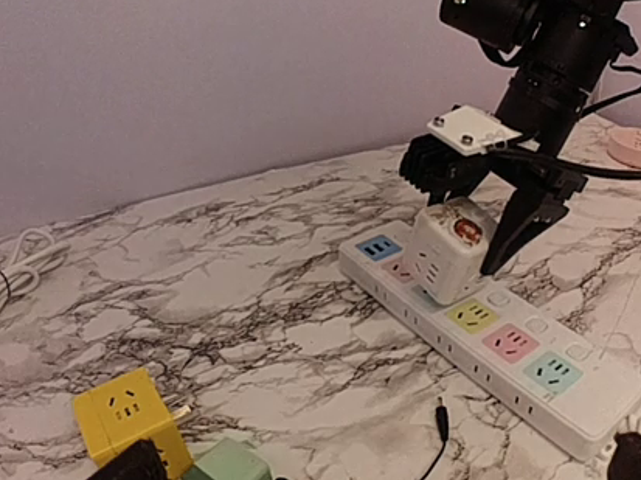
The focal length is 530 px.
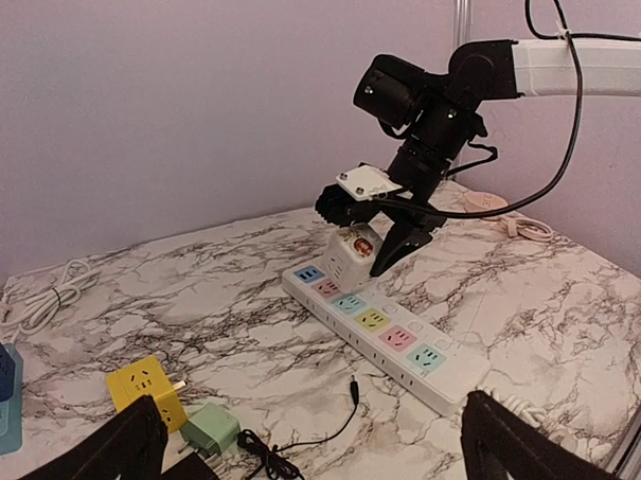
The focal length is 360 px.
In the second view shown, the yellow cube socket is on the left.
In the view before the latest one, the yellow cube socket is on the left.
